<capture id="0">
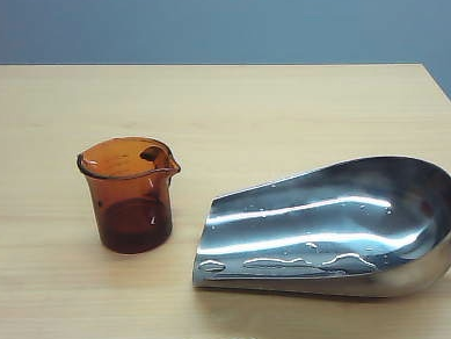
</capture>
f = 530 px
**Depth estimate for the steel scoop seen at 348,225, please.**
339 millimeters

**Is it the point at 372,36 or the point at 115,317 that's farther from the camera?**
the point at 372,36

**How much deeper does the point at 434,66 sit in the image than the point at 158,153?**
1358 millimeters

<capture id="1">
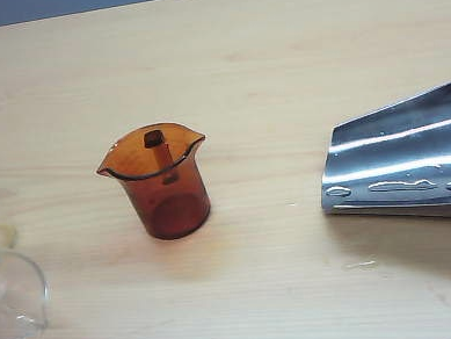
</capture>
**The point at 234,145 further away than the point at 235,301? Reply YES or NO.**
YES

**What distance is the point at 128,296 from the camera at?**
341 millimeters

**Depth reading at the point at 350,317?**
287 millimeters

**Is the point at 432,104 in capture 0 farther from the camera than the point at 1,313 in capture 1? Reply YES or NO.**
YES

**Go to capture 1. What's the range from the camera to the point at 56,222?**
418 millimeters

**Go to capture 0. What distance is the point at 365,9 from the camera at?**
1637 millimeters

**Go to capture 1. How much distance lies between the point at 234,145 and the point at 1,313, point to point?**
207 millimeters

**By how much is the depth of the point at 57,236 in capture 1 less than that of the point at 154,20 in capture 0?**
1243 millimeters

